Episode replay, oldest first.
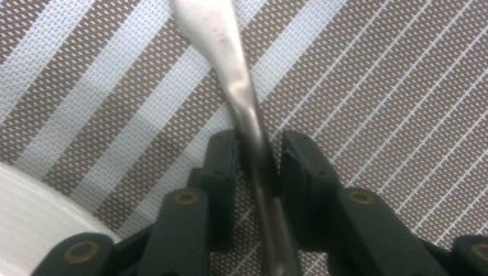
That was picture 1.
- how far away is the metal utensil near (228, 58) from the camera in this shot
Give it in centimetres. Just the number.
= 11
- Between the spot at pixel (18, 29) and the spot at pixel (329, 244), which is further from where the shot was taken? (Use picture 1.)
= spot at pixel (18, 29)
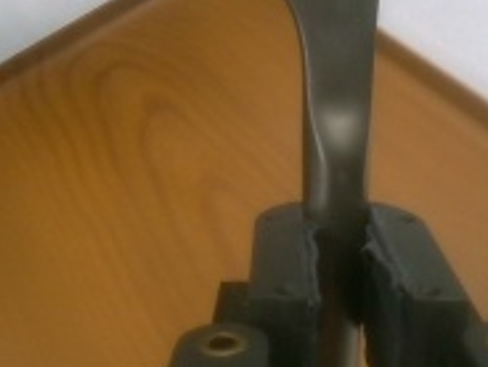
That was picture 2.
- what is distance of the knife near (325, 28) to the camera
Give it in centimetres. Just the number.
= 9
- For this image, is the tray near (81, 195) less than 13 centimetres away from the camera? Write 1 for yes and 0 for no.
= 0
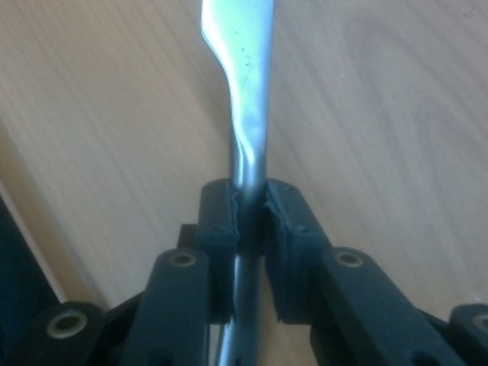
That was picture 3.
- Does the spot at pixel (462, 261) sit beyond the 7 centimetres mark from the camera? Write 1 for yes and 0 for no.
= 1
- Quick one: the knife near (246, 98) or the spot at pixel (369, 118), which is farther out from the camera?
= spot at pixel (369, 118)
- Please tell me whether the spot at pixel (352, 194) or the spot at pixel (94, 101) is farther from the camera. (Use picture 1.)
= spot at pixel (94, 101)
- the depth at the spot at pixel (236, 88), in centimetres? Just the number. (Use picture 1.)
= 11
